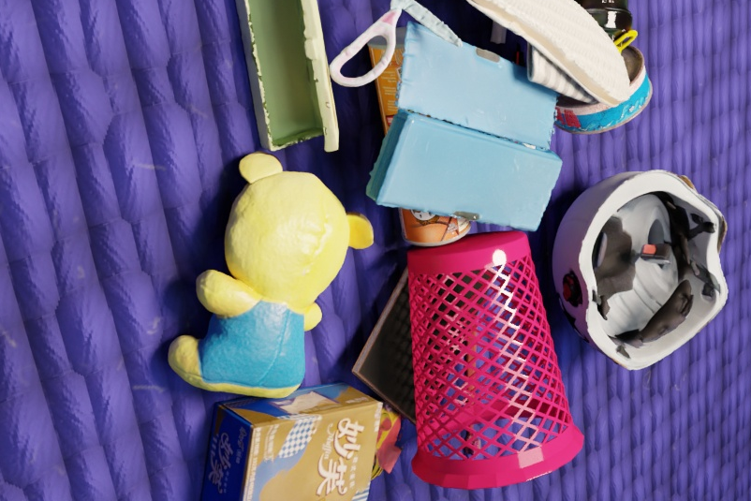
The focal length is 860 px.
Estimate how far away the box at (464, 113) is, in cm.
85.9
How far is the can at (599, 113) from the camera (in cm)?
105.0
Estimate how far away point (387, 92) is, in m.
0.844
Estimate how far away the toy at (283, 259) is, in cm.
77.6
